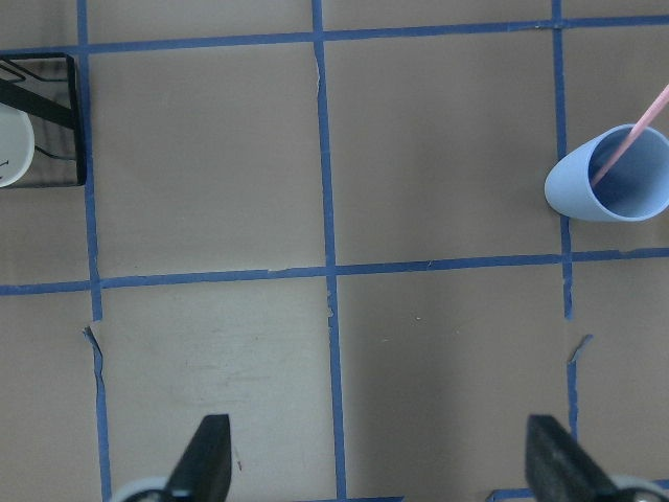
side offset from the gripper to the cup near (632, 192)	right by 25.2 cm
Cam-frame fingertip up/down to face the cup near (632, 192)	up
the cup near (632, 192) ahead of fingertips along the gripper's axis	28.9 cm
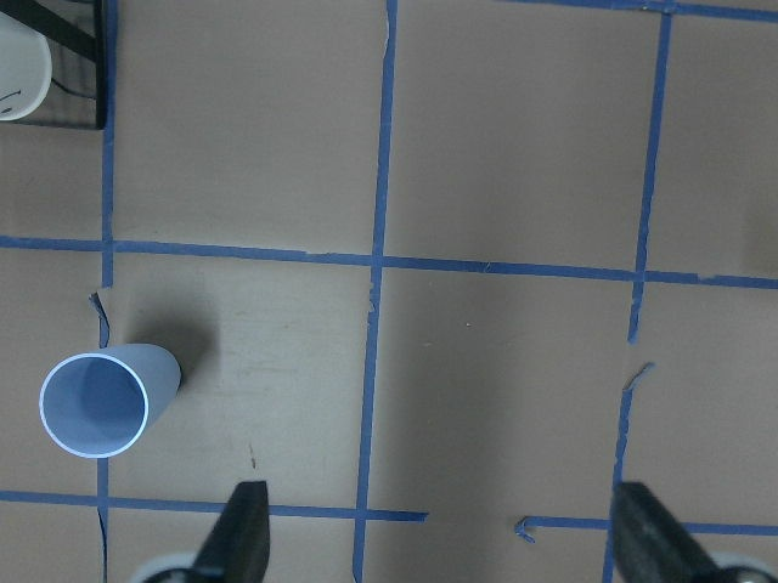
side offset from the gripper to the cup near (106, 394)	left by 25.9 cm
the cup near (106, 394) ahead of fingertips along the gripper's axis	31.3 cm
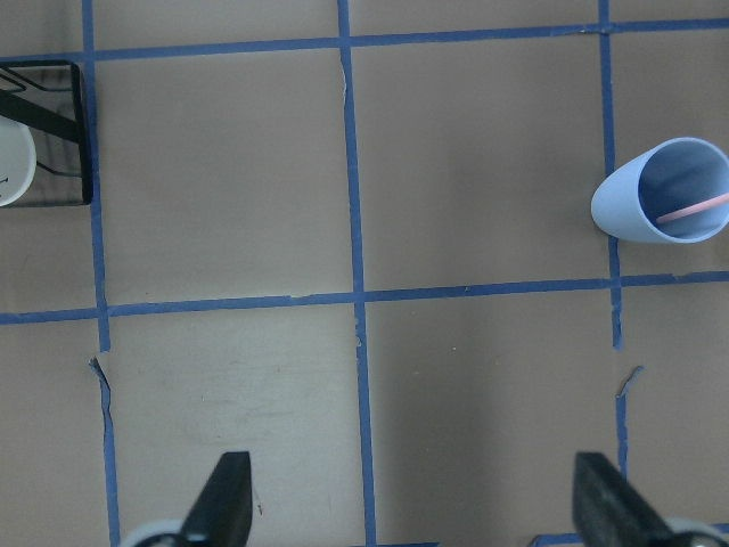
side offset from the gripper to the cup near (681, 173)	right by 24.5 cm
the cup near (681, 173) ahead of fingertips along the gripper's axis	29.2 cm
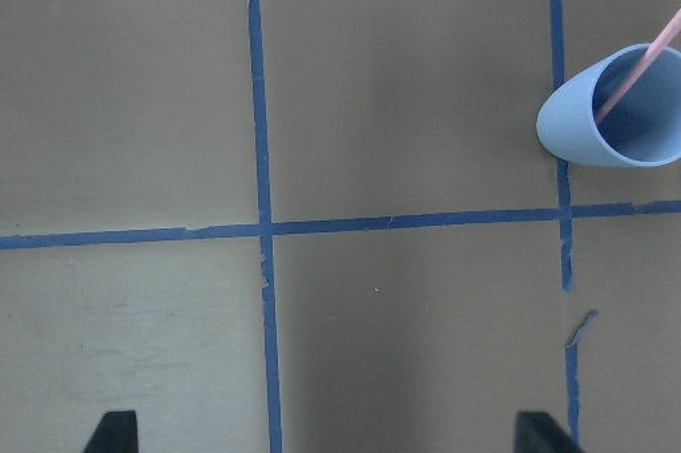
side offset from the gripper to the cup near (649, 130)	right by 25.2 cm
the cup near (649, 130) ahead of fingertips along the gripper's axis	28.9 cm
